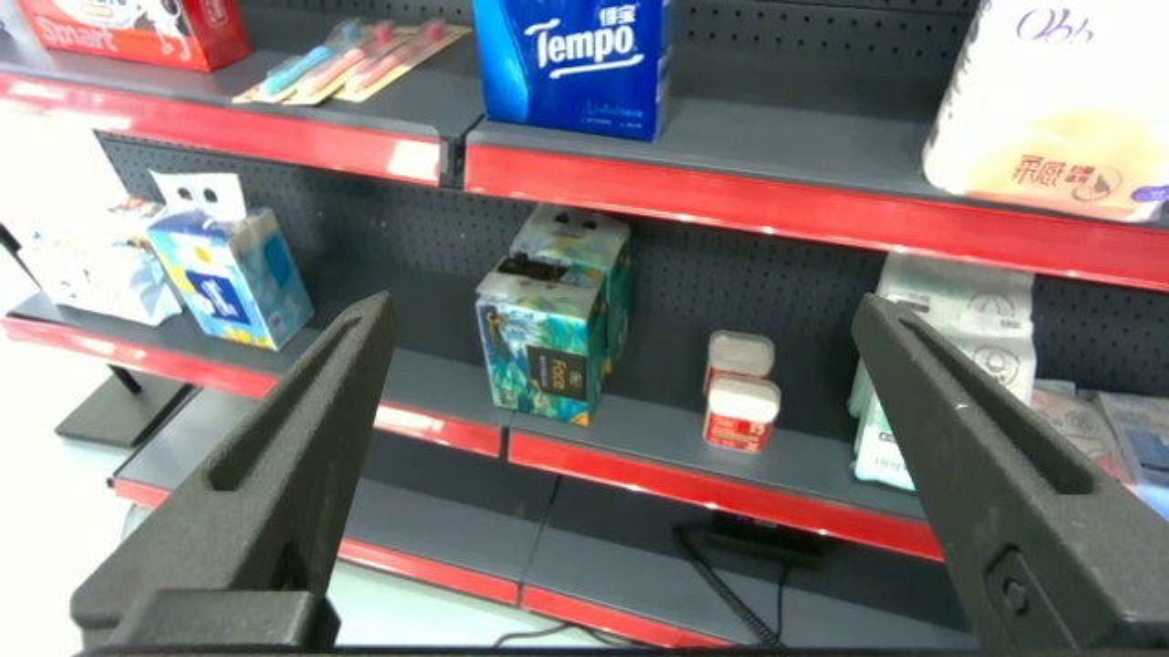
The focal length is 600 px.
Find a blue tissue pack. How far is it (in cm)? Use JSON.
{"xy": [574, 53], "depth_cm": 47.4}
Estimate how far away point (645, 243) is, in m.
0.85
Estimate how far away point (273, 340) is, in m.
0.82
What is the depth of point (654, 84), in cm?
47.3
